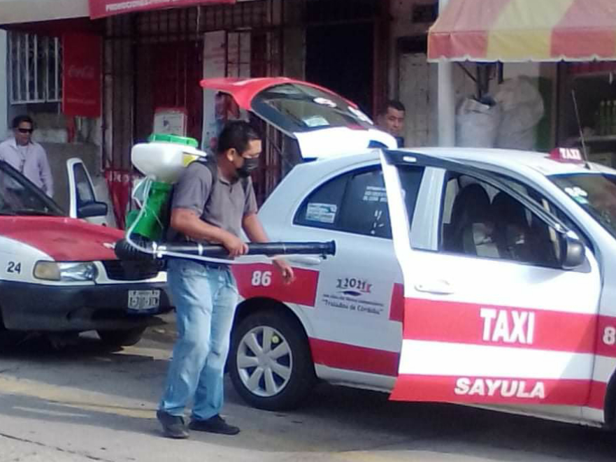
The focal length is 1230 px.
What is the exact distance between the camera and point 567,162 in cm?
748

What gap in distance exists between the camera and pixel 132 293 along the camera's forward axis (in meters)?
9.35

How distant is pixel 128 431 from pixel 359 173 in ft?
6.94

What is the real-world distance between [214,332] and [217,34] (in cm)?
795

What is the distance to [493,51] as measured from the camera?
9391mm

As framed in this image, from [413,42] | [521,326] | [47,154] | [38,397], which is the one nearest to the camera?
[521,326]

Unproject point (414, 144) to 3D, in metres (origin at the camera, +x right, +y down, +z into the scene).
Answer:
(1.13, -0.92, 13.03)

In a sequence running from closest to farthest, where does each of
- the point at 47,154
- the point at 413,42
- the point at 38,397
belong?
the point at 38,397 < the point at 413,42 < the point at 47,154

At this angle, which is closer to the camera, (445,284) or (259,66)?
(445,284)

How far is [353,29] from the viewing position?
13.2 m

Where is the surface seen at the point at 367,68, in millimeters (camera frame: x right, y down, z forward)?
(635, -1740, 13125)

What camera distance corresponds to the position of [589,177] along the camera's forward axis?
736 cm

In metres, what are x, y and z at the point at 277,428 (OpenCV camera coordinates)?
(-0.19, 1.20, 7.48)

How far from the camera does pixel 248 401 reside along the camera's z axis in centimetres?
795

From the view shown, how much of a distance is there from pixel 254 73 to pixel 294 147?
189cm

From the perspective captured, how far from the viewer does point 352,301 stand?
7.30 m

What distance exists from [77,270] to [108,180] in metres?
6.60

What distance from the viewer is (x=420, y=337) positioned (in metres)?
6.50

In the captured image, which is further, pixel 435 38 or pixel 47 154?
pixel 47 154

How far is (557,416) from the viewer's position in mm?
6715

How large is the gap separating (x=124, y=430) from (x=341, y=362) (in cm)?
136

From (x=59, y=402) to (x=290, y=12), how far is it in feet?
22.1
